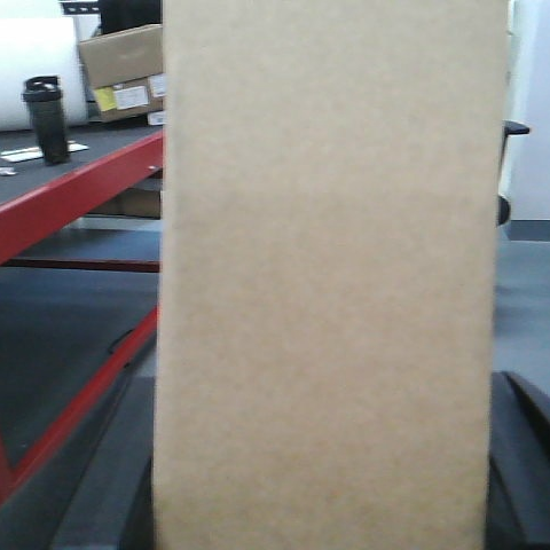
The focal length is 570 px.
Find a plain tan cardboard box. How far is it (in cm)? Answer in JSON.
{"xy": [327, 276], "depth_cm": 8.3}
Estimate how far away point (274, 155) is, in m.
0.082
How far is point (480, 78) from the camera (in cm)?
8.1
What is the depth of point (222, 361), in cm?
8.1
